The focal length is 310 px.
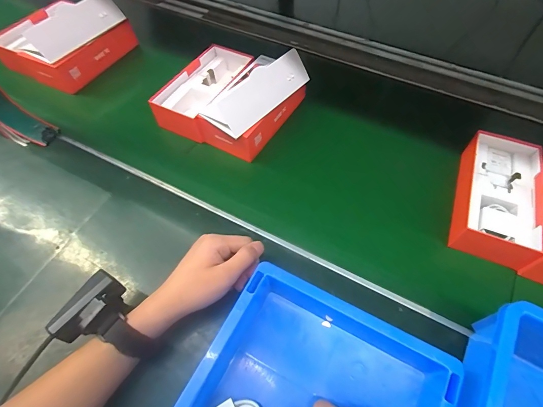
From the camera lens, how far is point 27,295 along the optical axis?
0.399 meters

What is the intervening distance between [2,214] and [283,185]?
389mm

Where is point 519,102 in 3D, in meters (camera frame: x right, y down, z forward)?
(0.461, -0.187, 0.542)

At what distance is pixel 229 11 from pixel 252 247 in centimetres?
61.4

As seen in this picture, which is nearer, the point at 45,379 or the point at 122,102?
the point at 45,379

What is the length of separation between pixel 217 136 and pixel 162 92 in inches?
4.93

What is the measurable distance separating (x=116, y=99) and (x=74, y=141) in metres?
0.186

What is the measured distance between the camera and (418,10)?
1.005m

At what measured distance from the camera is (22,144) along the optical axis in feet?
1.721

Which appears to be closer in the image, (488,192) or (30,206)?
(488,192)

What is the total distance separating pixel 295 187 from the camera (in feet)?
1.560

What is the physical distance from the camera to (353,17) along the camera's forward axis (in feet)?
3.627

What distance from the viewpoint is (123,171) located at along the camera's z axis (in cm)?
48.7

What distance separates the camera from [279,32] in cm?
66.8

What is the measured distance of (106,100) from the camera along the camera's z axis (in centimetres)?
66.4

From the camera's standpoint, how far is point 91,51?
1.978 feet

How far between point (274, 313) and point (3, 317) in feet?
1.042

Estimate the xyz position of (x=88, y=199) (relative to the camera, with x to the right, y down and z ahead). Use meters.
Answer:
(-0.256, -0.006, 0.461)

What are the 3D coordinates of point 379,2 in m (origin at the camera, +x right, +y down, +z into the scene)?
(0.366, -0.674, 1.016)

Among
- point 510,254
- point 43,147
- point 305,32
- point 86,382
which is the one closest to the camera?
point 86,382

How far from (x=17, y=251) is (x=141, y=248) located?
0.512ft

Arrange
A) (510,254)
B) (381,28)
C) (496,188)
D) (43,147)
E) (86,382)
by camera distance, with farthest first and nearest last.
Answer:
1. (381,28)
2. (43,147)
3. (496,188)
4. (510,254)
5. (86,382)

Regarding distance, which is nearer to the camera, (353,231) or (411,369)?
(411,369)
